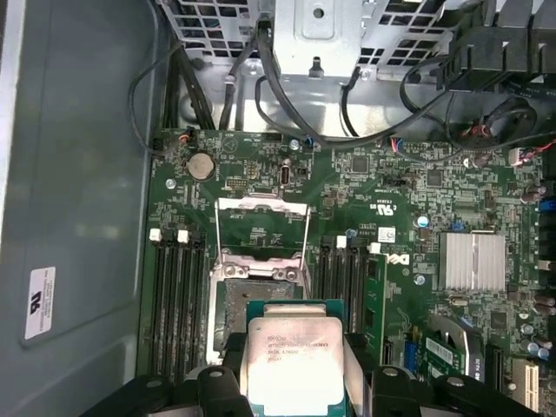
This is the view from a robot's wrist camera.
(1) Would the NumPy slice img[:, :img.shape[1] // 2] include the heatsink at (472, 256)?
Solution: no
(2) If the camera wanted to lean toward the circuit board at (387, 204), which way would it lean, left or right?
Solution: right
